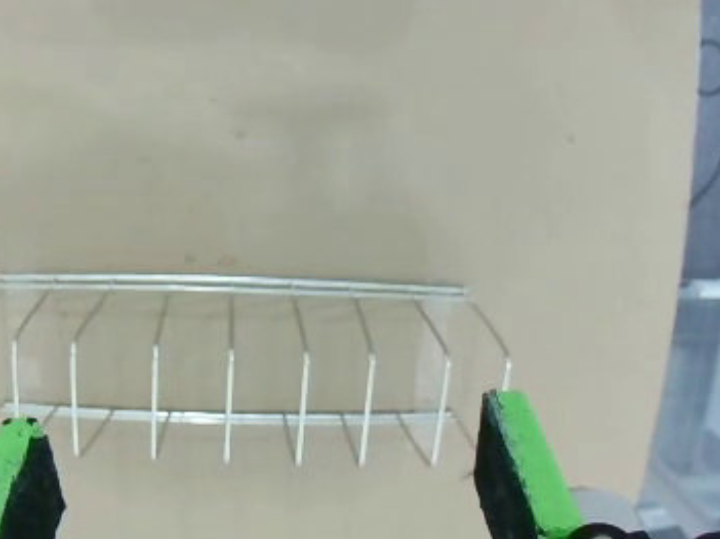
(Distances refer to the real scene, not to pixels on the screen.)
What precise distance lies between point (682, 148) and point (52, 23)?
41.6cm

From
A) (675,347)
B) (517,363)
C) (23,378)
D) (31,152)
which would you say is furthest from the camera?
(675,347)

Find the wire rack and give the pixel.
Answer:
[224,371]

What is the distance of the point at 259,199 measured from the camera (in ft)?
1.456

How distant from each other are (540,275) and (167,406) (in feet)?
0.846

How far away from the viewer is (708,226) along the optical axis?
4.858 feet

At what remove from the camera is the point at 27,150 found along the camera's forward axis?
1.362ft

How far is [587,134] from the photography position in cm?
46.5

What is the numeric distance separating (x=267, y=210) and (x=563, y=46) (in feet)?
0.702

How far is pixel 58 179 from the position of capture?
1.384ft

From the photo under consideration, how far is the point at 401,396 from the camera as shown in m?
0.487

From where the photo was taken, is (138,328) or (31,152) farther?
(138,328)

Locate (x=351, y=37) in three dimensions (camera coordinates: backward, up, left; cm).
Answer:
(-42.9, 13.8, 0.3)

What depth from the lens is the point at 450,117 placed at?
0.449 m

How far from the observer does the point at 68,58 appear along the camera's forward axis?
406mm

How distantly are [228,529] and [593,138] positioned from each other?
1.184 ft

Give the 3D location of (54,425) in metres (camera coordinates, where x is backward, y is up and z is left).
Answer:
(-0.455, -0.104, 0.200)

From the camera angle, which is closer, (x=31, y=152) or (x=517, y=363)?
(x=31, y=152)
